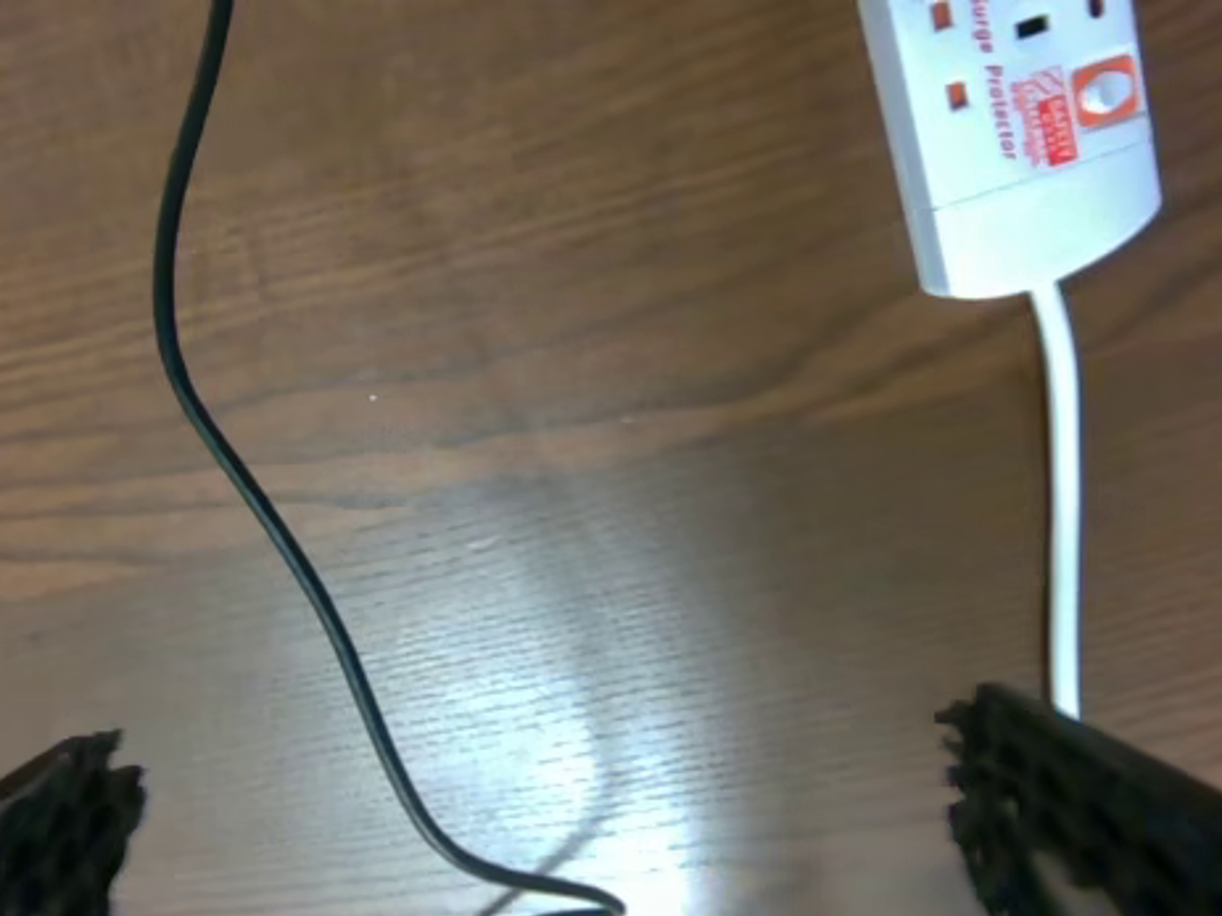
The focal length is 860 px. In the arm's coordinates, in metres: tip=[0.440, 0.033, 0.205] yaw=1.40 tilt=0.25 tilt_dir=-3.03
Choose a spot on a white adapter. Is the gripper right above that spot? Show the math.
White adapter: pixel (1006, 75)
Spot straight below the gripper: (548, 455)
Error right in the image ≈ 0.128 m
Error up in the image ≈ 0.117 m
Image right, in the arm's axes = (cos(yaw), sin(yaw)) = (cos(1.40), sin(1.40)) = (0.170, 0.985)
Image up, in the arm's axes = (-sin(yaw), cos(yaw)) = (-0.985, 0.170)
Move = error right × image right + error up × image up = 0.128 × (0.170, 0.985) + 0.117 × (-0.985, 0.170) = (-0.093, 0.146) m
Target = tip + move = (0.440, 0.033) + (-0.093, 0.146) = (0.347, 0.179) m
Length of the move = √((-0.093)² + 0.146²) = 0.173 m
Lined up (within 0.02 m)? 0.173 ≥ 0.02, so no
